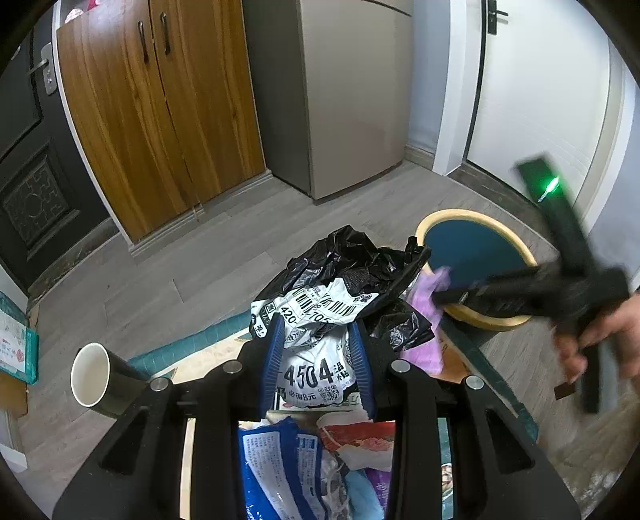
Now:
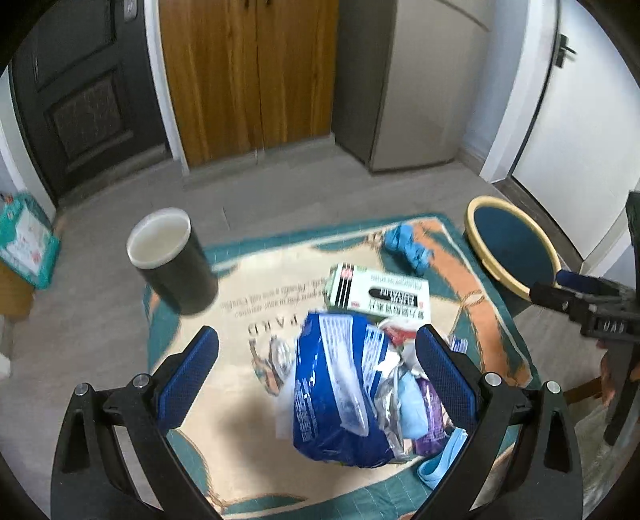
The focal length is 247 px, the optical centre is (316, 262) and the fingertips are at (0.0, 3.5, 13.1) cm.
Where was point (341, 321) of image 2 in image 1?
[265, 439]
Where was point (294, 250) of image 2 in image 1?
[223, 345]
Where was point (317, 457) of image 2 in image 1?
out of view
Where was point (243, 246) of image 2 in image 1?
[176, 347]
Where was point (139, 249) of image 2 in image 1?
[77, 386]
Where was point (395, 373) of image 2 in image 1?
[337, 475]
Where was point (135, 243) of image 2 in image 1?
[74, 377]
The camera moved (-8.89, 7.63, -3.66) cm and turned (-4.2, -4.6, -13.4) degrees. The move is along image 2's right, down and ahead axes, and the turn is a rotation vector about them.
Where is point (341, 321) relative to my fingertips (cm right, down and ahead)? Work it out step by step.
In image 1: (265, 439)
Lens distortion: too large to triangulate
Depth ≈ 22.7 cm
Right of the camera ≈ 2.3 cm
Down from the camera ≈ 5.6 cm
Offset = (right, down, depth) − fingertips = (2.3, 5.6, 22.7) − (0.0, 3.5, 13.1) = (2.3, 2.1, 9.6) cm
Between the fingers? no
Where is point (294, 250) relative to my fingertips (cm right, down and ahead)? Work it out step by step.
In image 1: (223, 345)
Lens distortion: too large to triangulate
Depth ≈ 35.6 cm
Right of the camera = (x − centre x) × depth ÷ focal length = (294 − 316) × 35.6 ÷ 247 = -3.2 cm
Down from the camera = (y − centre y) × depth ÷ focal length = (250 − 262) × 35.6 ÷ 247 = -1.7 cm
Offset = (right, down, depth) − fingertips = (-3.2, -1.7, 35.6) − (0.0, 3.5, 13.1) = (-3.2, -5.2, 22.5) cm
Between the fingers? no
